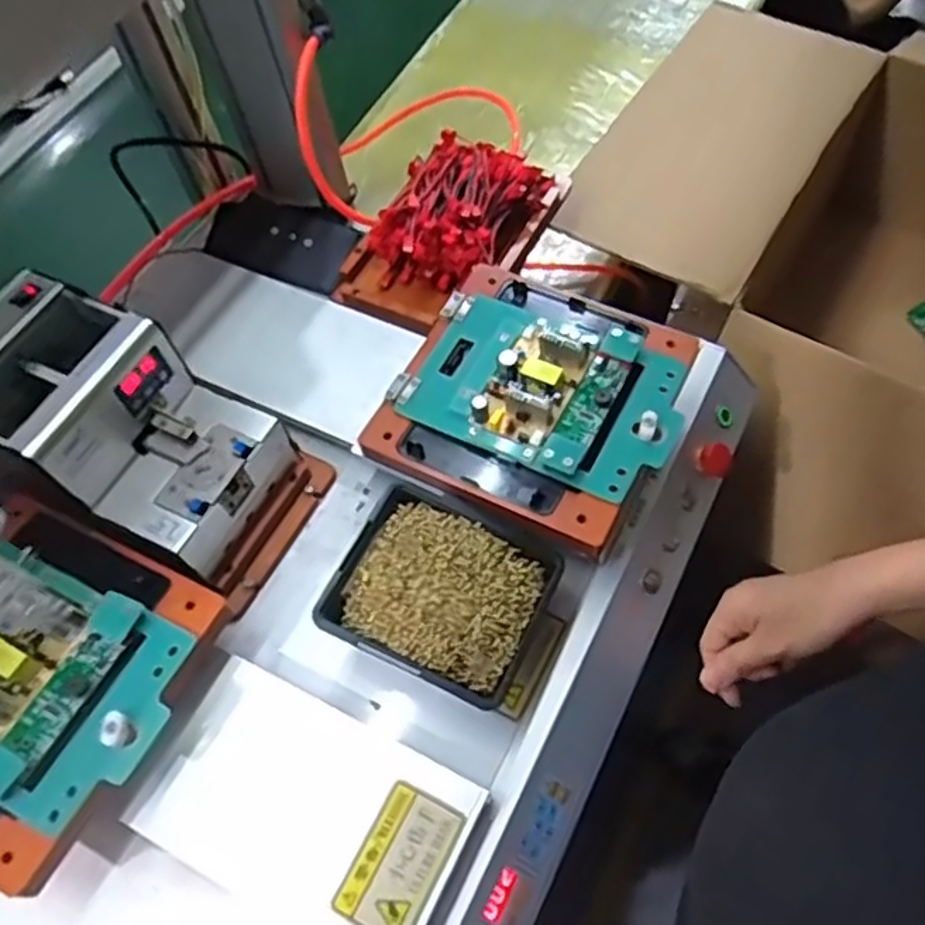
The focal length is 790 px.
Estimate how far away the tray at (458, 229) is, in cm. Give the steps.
Opposite edges: (501, 148), (393, 320)
True span ~ 19.1 cm
Span in pixels = sqrt((501 - 393)**2 + (320 - 148)**2) = 203 px
Depth = focal length * true span / span in pixels = 790 * 19.1 / 203 = 74.3 cm
